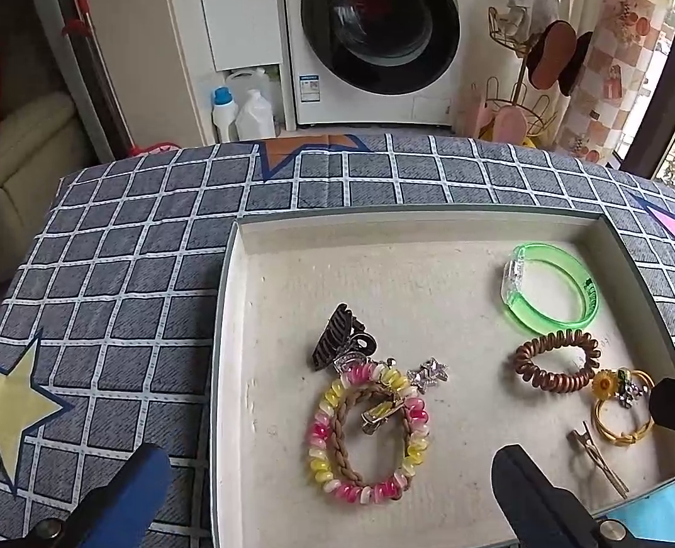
From where the picture was taken, the table at (125, 257) is about 29 cm away.
The distance between the lens and the shallow white tray at (258, 296) is 25 cm.
Looking at the silver star clip at (426, 374) and the washing machine at (377, 19), the one further back is the washing machine.
Out of the beige clip at (597, 459) and the point at (98, 381), the one further from the camera is the point at (98, 381).
The point at (320, 537) is at a depth of 16 cm.
